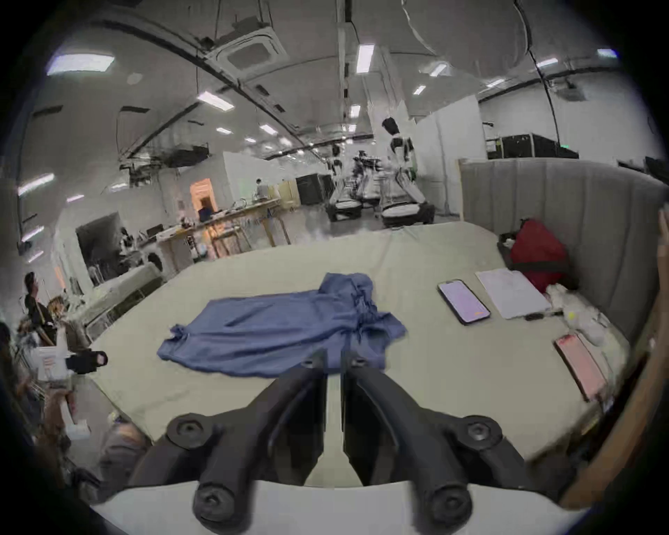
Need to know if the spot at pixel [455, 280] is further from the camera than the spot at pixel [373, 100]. no
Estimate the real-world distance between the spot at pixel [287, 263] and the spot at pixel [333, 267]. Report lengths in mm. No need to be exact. 256 millimeters
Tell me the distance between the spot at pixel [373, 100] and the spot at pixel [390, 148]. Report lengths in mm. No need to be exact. 4117 millimeters
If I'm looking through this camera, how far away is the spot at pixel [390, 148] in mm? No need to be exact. 2152 millimeters
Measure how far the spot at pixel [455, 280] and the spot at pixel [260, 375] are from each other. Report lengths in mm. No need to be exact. 534 millimeters
